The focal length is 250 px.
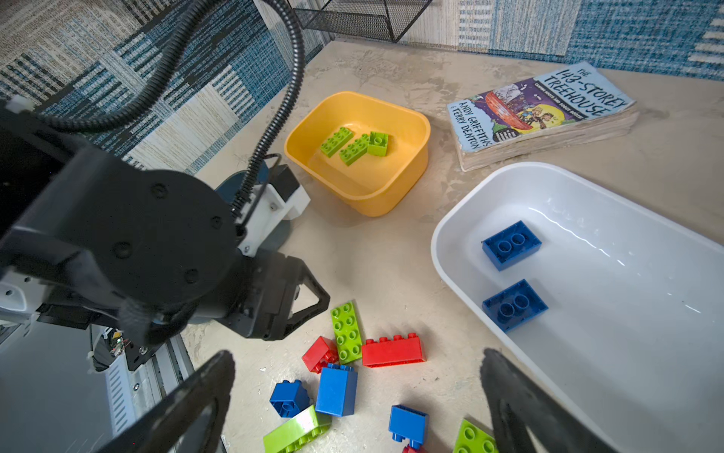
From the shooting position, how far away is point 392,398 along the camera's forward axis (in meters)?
0.28

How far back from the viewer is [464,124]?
15.34 inches

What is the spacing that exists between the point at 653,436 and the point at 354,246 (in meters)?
0.33

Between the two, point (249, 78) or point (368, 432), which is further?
point (249, 78)

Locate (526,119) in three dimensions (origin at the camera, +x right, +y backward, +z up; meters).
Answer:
(0.236, -0.354, 0.136)

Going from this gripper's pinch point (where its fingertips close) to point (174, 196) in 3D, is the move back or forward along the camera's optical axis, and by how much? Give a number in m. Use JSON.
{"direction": "forward", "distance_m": 0.025}

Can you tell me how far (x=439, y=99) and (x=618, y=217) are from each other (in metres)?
0.33

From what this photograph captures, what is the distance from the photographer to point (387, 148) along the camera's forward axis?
1.509 ft

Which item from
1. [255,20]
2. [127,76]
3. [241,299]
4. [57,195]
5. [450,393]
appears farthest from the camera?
[255,20]

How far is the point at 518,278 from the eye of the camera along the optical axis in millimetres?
290

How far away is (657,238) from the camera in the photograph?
0.22 metres

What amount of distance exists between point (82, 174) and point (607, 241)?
403mm

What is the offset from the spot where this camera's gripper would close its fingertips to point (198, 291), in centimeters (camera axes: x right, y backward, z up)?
(-7.7, -2.7, 2.0)

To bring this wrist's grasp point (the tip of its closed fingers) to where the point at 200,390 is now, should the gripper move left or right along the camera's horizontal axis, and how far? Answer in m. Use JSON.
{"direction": "left", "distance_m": 0.048}

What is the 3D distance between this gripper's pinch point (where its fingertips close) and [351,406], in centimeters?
23.0

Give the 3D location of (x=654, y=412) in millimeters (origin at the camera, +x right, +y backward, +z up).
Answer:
(245, -209, -144)

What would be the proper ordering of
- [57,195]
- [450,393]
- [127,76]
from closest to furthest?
1. [57,195]
2. [450,393]
3. [127,76]

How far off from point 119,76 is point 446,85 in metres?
0.69

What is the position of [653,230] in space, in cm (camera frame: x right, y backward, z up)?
(25.8, -22.1, -0.5)

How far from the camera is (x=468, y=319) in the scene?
0.29 meters

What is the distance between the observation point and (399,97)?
52.5 cm

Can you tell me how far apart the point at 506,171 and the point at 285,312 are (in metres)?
0.27

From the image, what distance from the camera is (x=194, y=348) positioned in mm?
395

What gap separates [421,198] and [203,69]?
639 mm

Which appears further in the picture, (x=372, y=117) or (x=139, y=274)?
(x=372, y=117)

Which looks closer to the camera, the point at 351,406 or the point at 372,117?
the point at 351,406

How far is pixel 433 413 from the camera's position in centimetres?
26.0
